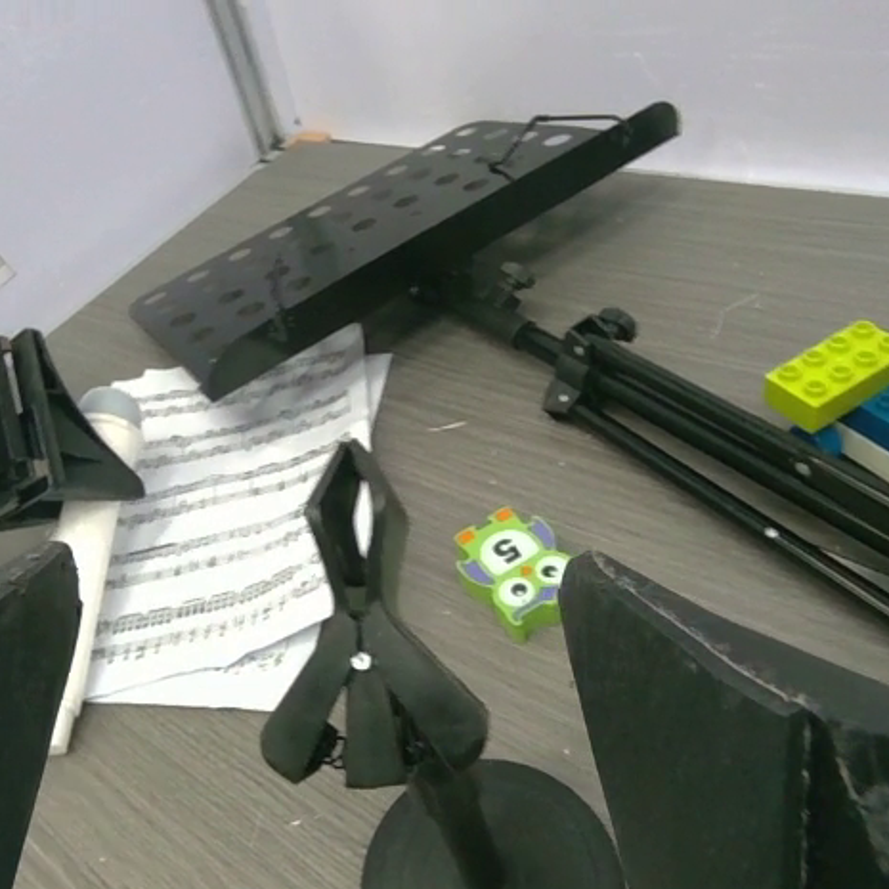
Q: Looking from the camera, where would a wedge on the white microphone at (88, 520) stop it from drifting sideways into the small green owl tile at (509, 559), right or left?
A: right
Q: Sorting the small green owl tile at (509, 559) and the white microphone by pixel x in descending order, which comes first, the small green owl tile at (509, 559) or the white microphone?
A: the small green owl tile
